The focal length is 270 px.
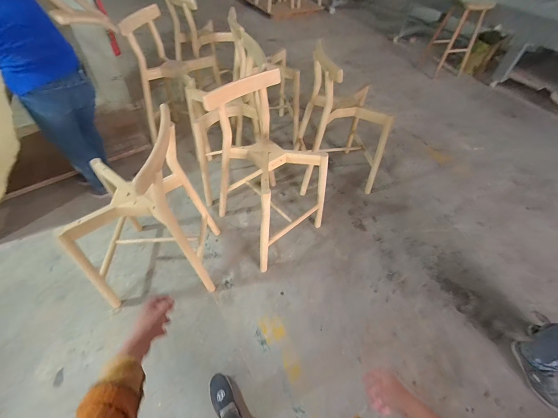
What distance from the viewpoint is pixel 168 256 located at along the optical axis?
149.4cm

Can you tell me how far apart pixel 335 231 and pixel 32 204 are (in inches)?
71.53

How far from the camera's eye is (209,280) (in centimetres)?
136.9

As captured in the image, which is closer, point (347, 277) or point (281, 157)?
point (281, 157)

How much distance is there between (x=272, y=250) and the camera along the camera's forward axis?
1585 mm

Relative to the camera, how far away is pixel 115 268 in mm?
1387

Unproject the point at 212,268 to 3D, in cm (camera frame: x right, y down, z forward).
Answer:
(-37.1, 32.9, 148.1)

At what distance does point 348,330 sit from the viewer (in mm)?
1320

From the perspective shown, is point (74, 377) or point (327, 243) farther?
point (327, 243)

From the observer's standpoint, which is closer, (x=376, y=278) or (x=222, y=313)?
(x=222, y=313)

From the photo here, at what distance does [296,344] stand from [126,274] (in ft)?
3.118

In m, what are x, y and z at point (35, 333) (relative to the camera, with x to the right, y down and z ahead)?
(-1.152, 0.591, 1.262)

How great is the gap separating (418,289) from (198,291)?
3.915 feet

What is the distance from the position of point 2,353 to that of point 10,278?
383 mm

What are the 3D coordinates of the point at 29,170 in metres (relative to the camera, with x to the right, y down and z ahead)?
(-1.425, -0.218, 1.520)

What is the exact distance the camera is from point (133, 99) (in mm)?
2405

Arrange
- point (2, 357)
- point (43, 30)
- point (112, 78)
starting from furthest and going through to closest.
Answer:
point (112, 78)
point (2, 357)
point (43, 30)

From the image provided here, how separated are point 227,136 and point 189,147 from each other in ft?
3.653

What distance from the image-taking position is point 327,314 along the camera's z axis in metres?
1.363

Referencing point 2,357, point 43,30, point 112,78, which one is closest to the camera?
point 43,30

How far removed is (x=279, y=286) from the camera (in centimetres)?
144.9

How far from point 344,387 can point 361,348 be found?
0.617 feet

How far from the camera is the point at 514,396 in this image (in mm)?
1177
